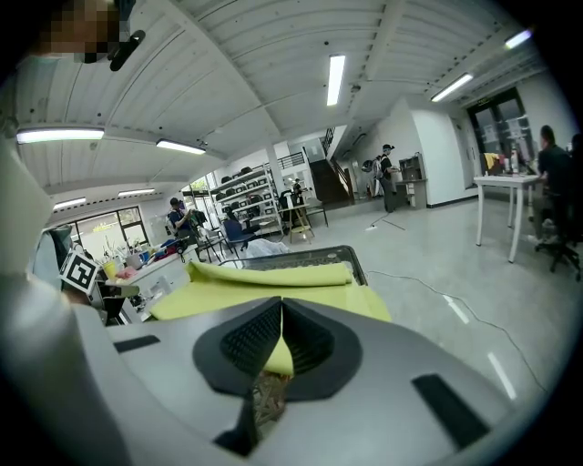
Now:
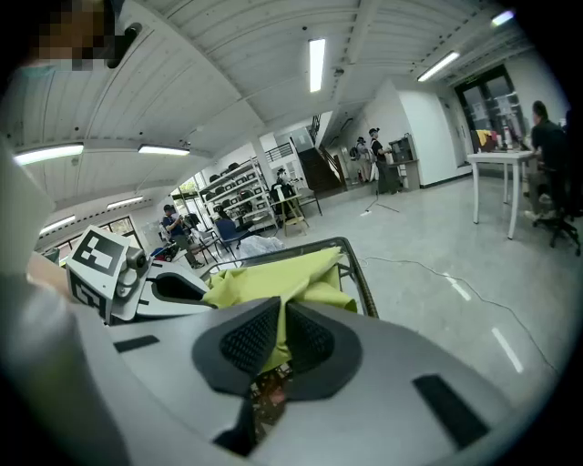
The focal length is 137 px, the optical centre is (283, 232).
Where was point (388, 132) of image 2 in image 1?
[399, 150]
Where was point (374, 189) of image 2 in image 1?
[381, 205]
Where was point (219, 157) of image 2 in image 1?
[233, 159]
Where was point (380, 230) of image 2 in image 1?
[384, 246]
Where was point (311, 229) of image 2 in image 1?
[316, 239]
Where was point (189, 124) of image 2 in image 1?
[208, 125]
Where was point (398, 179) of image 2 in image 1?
[406, 197]
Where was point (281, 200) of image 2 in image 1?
[290, 208]
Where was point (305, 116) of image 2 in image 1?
[320, 127]
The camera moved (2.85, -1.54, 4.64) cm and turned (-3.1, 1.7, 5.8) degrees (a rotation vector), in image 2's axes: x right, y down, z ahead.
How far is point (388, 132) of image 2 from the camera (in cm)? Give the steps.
In image 1: (399, 150)
Lens distortion: too large to triangulate
Depth ~ 265.8 cm
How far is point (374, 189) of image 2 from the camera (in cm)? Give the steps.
In image 1: (381, 205)
Lens distortion: too large to triangulate
Depth ~ 326.8 cm
